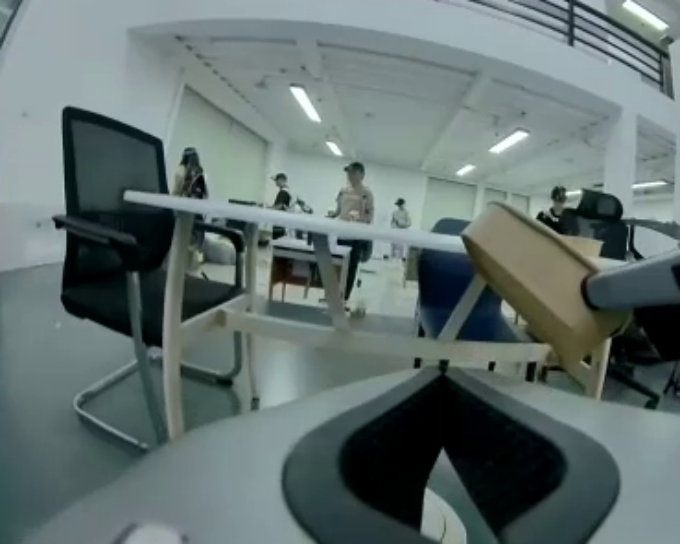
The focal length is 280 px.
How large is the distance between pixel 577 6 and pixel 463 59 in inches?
65.77

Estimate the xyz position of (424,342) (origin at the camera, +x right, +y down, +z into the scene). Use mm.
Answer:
(222, 197, 734)

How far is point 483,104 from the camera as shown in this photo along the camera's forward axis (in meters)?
2.848

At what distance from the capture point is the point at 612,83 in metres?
1.414

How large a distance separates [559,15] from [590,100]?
3.377 ft

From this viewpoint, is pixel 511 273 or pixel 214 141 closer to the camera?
pixel 511 273

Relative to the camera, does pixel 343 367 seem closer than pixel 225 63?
Yes

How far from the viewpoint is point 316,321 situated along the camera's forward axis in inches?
79.71

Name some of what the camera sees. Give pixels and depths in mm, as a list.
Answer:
- container [529, 273]: 166 mm

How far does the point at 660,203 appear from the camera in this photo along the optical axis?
2.749 m

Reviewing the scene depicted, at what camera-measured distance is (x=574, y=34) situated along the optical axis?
150.0 centimetres

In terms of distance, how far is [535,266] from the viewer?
165 mm

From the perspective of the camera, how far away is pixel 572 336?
14.2cm

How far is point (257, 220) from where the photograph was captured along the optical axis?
1.476ft

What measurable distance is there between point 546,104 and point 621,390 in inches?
125.14

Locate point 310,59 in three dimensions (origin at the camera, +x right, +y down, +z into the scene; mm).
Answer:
(-486, -2331, 2720)

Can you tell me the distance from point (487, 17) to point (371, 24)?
1.028m

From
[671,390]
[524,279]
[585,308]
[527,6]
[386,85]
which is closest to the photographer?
[585,308]
